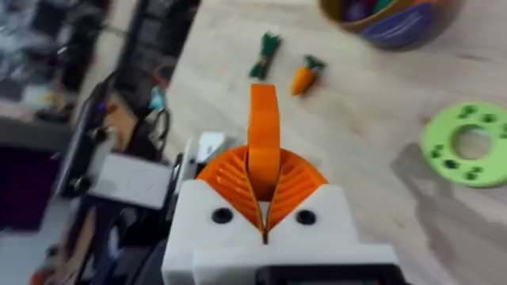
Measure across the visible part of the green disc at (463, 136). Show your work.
Real size ≈ 8.5 cm
Opposite edges: (463, 104), (463, 184)
Apparent size = 184 − 104 = 80 px
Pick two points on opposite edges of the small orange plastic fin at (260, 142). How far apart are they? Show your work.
Real size ≈ 1.9 cm
Opposite edges: (248, 142), (280, 142)
Apparent size = 280 − 248 = 32 px
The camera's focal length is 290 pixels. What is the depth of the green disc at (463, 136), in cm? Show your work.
Depth = focal length × real size ÷ apparent size = 290 × 8.5 ÷ 80 = 30.8 cm
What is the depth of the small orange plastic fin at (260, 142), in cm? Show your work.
Depth = focal length × real size ÷ apparent size = 290 × 1.9 ÷ 32 = 17.2 cm
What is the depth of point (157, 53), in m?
2.865
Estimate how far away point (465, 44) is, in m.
0.340
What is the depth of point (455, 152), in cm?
31.4
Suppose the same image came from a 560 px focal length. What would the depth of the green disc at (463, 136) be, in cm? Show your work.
Depth = focal length × real size ÷ apparent size = 560 × 8.5 ÷ 80 = 59.5 cm
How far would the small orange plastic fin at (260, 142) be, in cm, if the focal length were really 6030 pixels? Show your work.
Depth = focal length × real size ÷ apparent size = 6030 × 1.9 ÷ 32 = 358.0 cm
